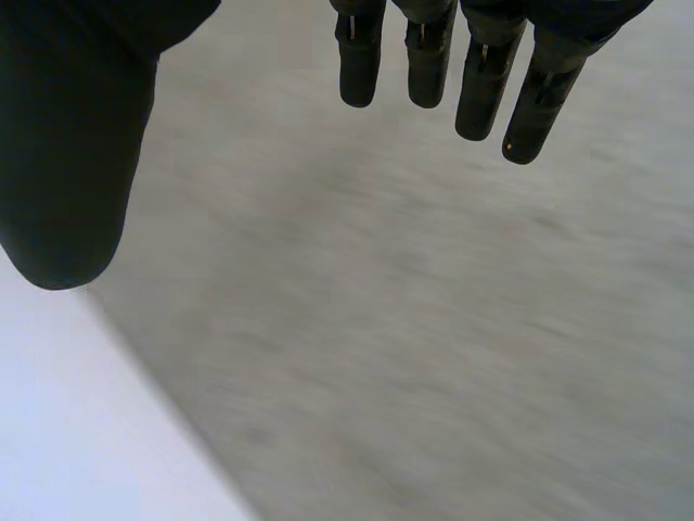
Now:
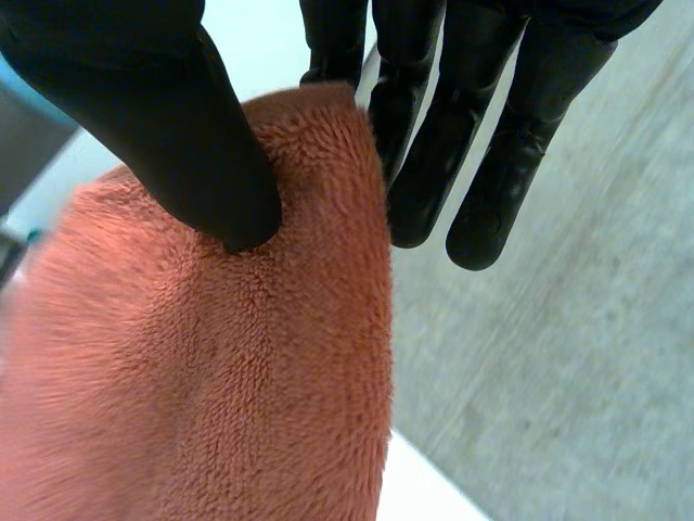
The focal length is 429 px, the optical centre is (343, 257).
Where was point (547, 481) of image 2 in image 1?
[249, 391]
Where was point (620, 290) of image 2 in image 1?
[359, 220]
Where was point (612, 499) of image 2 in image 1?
[301, 408]
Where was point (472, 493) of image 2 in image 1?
[175, 402]
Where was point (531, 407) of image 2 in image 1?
[255, 319]
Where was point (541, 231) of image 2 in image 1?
[309, 155]
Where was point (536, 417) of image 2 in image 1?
[256, 329]
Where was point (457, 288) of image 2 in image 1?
[217, 195]
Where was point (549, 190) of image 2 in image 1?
[326, 118]
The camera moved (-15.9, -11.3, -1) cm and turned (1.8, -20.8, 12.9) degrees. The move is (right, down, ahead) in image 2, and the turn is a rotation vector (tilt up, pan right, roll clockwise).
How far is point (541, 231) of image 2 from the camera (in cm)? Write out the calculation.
Same point in image 1: (309, 155)
Lens distortion: small
With the camera's turn undone = (309, 155) rotated by (-1.8, 20.8, -12.9) degrees = (445, 159)
Shift in x = 445 − 541 = -96 px
Pixels from centre = 445 − 343 = 102 px
Depth = (focal length × move right − pixels from centre × move ahead) ÷ shift = (429 × (-15.9) − 102 × (-1)) ÷ (-96) = (-6821.1 − (-102)) ÷ (-96) = -6719.1 ÷ (-96) = 70.0 cm
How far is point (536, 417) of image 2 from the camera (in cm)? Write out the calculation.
Same point in image 1: (256, 329)
Lens distortion: small
With the camera's turn undone = (256, 329) rotated by (-1.8, 20.8, -12.9) degrees = (432, 343)
Shift in x = 432 − 536 = -104 px
Pixels from centre = 432 − 343 = 89 px
Depth = (focal length × move right − pixels from centre × move ahead) ÷ shift = (429 × (-15.9) − 89 × (-1)) ÷ (-104) = (-6821.1 − (-89)) ÷ (-104) = -6732.1 ÷ (-104) = 64.7 cm
